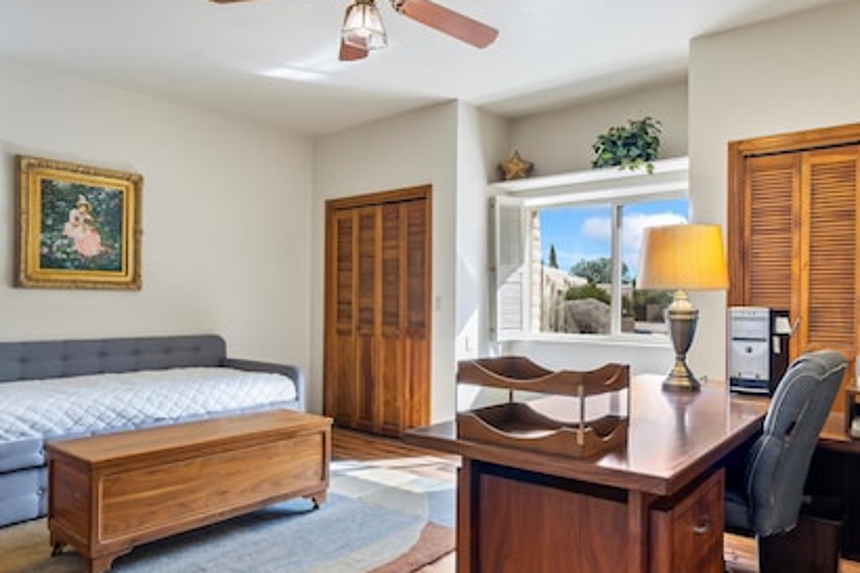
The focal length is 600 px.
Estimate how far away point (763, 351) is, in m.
2.611
